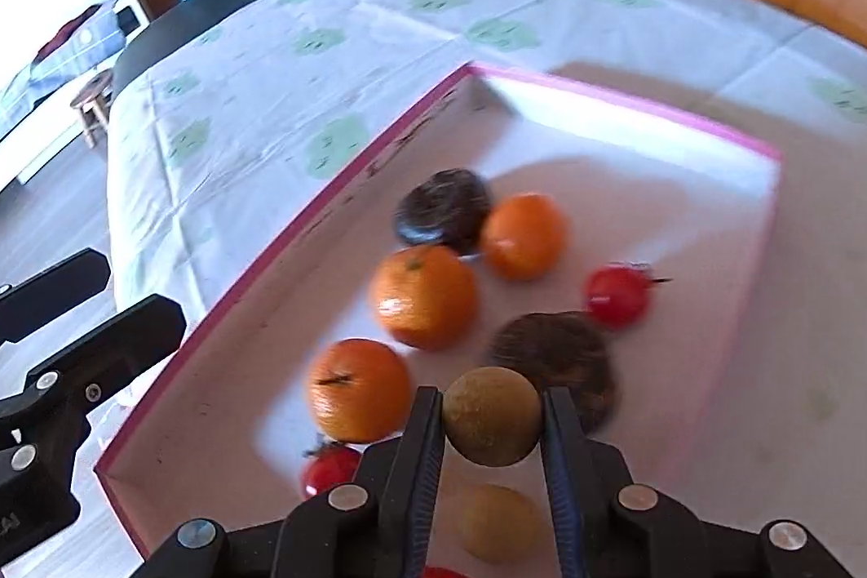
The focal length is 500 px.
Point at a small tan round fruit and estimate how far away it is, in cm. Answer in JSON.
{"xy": [490, 406], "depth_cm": 11.0}
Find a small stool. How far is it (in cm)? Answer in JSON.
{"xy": [91, 101], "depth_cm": 141.7}
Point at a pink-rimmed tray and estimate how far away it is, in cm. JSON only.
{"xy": [671, 189], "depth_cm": 23.4}
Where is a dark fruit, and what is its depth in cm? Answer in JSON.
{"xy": [549, 348], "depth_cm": 16.2}
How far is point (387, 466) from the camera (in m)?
0.089
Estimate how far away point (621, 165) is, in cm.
24.8
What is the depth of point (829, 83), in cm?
27.6
